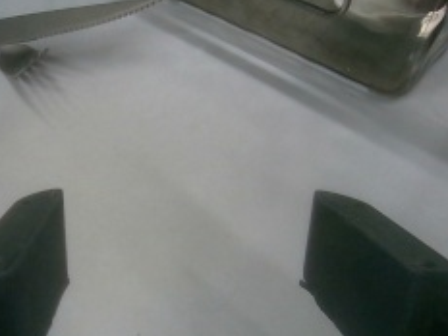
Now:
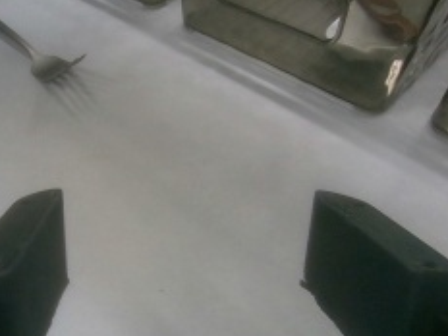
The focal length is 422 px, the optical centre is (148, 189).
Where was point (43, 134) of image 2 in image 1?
[9, 141]
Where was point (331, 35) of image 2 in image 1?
[339, 2]
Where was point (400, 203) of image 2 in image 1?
[425, 215]
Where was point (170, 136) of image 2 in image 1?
[150, 137]
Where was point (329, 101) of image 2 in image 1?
[339, 82]
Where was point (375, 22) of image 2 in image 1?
out of view
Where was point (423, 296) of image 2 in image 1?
on the gripper
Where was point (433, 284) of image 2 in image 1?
on the gripper
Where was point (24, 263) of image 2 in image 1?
on the gripper
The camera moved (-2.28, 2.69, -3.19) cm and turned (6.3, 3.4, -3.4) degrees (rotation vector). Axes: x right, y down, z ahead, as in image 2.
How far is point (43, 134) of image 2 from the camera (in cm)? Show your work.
Same point in image 1: (9, 141)
Lens distortion: small
Corrected for the turn = (9, 141) rotated by (-6.3, -3.4, 3.4) degrees = (-16, 178)
Shift in x = -16 - 43 = -59 px
Pixels from centre = -16 - 148 = -164 px
Depth = (focal length × move right - pixels from centre × move ahead) / shift = (422 × (-2.28) - (-164) × (-3.19)) / (-59) = (-962.16 - 523.16) / (-59) = -1485.32 / (-59) = 25.2 cm
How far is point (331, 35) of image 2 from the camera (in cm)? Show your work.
Same point in image 1: (339, 2)
Lens distortion: small
Corrected for the turn = (339, 2) rotated by (-6.3, -3.4, 3.4) degrees = (312, 69)
Shift in y = 69 - 35 = 34 px
Pixels from centre = 69 - 189 = -120 px
Depth = (focal length × move down - pixels from centre × move ahead) / shift = (422 × 2.69 - (-120) × (-3.19)) / 34 = (1135.18 - 382.8) / 34 = 752.38 / 34 = 22.1 cm
